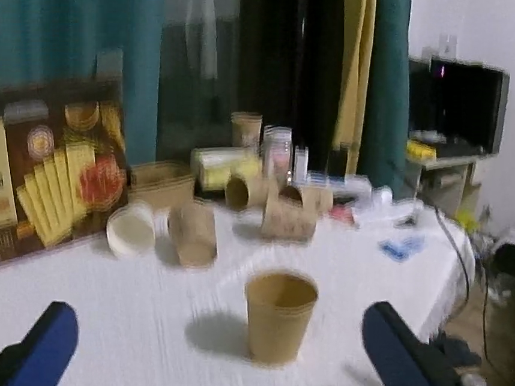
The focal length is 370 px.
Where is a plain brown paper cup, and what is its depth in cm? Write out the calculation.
Pixel: (244, 191)
Endpoints: (225, 193), (274, 193)
Apparent span = 274 - 225 = 49 px
Real span ≈ 9.6 cm
Depth = focal length * real span / apparent span = 370 * 9.6 / 49 = 72.5 cm
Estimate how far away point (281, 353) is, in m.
0.34
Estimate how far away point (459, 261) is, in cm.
56.9
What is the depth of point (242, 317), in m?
0.43
